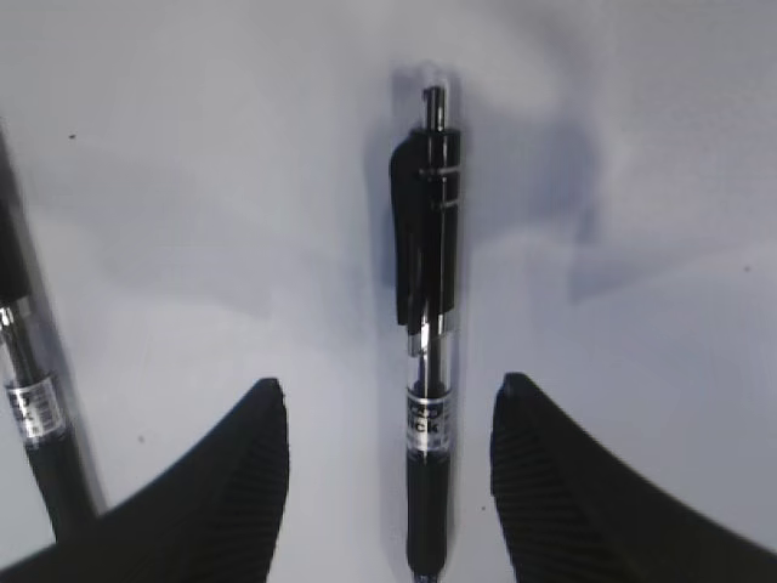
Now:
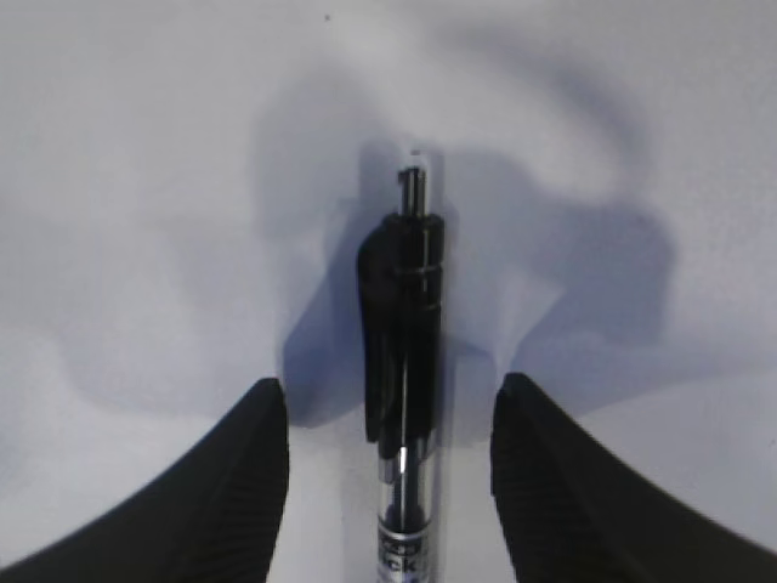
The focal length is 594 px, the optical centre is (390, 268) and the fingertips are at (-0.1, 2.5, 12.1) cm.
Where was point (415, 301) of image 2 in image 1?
[437, 199]
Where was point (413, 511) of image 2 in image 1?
[435, 381]
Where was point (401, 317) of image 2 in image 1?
[425, 213]
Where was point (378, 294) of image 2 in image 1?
[406, 194]
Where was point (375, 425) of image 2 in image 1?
[404, 310]
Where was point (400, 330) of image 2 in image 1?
[424, 222]
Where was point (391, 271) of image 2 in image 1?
[417, 174]
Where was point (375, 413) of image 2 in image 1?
[404, 300]
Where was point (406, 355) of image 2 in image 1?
[429, 246]
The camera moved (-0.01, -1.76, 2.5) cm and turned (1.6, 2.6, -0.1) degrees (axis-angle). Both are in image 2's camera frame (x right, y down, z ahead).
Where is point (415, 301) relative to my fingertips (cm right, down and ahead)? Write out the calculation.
In image 1: (437, 199)
Lens distortion: small
With the camera's turn undone = (437, 199) rotated by (-1.6, -2.6, 0.1) degrees = (410, 216)
Shift in y = 216 - 301 = -85 px
Pixels from centre = 216 - 268 = -52 px
Depth = (focal length * move down - pixels from centre * move ahead) / shift = (594 * (-1.76) - (-52) * 2.5) / (-85) = (-1045.44 - (-130)) / (-85) = -915.44 / (-85) = 10.8 cm
Right of the camera = (x - centre x) * depth / focal length = (415 - 390) * 10.8 / 594 = 0.5 cm
Down from the camera = (y - centre y) * depth / focal length = (301 - 268) * 10.8 / 594 = 0.6 cm
From the fingertips = (right, down, depth) - fingertips = (0.5, 0.6, 10.8) - (-0.1, 2.5, 12.1) = (0.6, -1.9, -1.3) cm
Between the fingers? no
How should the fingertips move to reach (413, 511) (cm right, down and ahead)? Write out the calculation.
In image 1: (435, 381)
Lens distortion: small
With the camera's turn undone = (435, 381) rotated by (-1.6, -2.6, 0.1) degrees = (408, 398)
Shift in y = 398 - 511 = -113 px
Pixels from centre = 398 - 268 = 130 px
Depth = (focal length * move down - pixels from centre * move ahead) / shift = (594 * (-1.76) - 130 * 2.5) / (-113) = (-1045.44 - 325) / (-113) = -1370.44 / (-113) = 12.1 cm
Right of the camera = (x - centre x) * depth / focal length = (413 - 390) * 12.1 / 594 = 0.5 cm
Down from the camera = (y - centre y) * depth / focal length = (511 - 268) * 12.1 / 594 = 4.9 cm
From the fingertips = (right, down, depth) - fingertips = (0.5, 4.9, 12.1) - (-0.1, 2.5, 12.1) = (0.6, 2.4, 0.0) cm
Between the fingers? no
